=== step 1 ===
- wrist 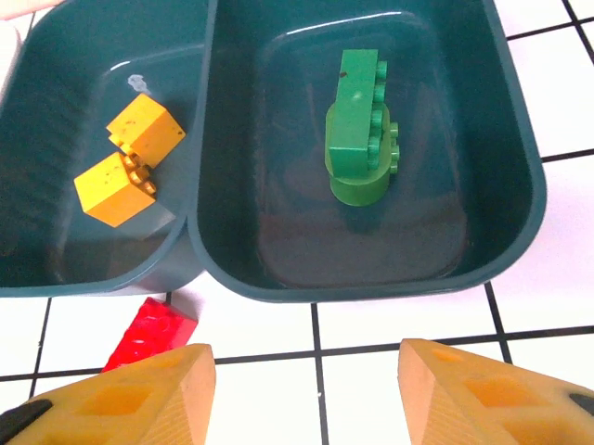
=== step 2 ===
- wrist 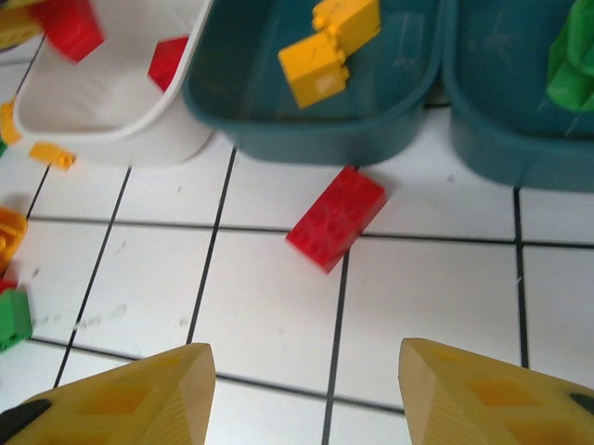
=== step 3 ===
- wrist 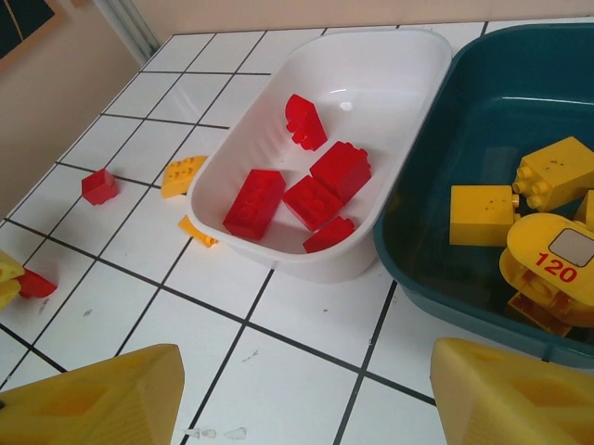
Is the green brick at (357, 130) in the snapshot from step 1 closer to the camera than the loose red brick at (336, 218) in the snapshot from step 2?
Yes.
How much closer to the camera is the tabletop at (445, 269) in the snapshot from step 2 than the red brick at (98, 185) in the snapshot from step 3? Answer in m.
0.200 m.
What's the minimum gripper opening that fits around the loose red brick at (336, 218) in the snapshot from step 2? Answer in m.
Approximately 0.035 m.
